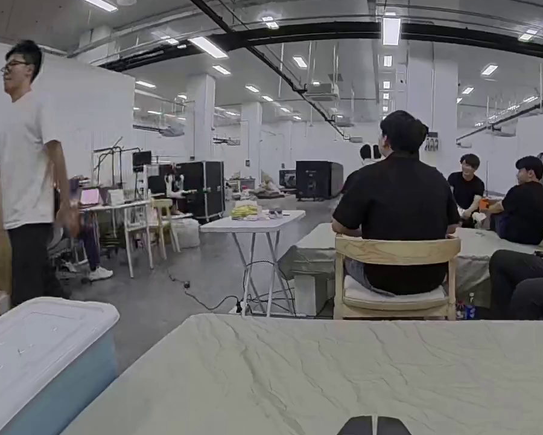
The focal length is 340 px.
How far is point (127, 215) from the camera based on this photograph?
348.9 centimetres

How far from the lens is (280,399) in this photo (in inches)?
26.81

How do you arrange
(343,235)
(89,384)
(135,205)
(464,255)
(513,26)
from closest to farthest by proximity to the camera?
(89,384)
(343,235)
(464,255)
(135,205)
(513,26)

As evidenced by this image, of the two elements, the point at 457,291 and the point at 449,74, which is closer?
the point at 457,291

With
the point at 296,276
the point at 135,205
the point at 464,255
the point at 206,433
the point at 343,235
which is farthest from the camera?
the point at 135,205

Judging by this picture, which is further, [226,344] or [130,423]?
[226,344]

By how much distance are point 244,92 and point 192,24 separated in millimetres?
2094

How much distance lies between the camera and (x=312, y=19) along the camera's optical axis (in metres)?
5.88

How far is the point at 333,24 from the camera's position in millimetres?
5688

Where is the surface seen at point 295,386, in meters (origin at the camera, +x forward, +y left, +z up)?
(0.724, -0.040, -0.383)

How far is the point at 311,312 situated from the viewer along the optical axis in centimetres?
222.1

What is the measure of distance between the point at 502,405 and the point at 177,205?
21.329ft

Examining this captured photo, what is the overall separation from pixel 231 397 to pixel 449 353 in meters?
0.58

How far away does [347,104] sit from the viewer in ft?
24.84

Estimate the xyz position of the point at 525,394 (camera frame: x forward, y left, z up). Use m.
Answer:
(0.535, -0.541, -0.390)

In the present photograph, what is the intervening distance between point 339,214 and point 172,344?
34.93 inches

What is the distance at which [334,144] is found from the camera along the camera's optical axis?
25.783 feet

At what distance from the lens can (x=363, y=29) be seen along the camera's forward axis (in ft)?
18.18

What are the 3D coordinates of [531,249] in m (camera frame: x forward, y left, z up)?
(1.992, -1.879, -0.185)

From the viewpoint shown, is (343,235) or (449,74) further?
(449,74)

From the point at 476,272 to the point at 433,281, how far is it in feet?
2.24

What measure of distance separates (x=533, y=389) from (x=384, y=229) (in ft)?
2.94

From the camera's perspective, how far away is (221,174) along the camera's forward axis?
7476 mm
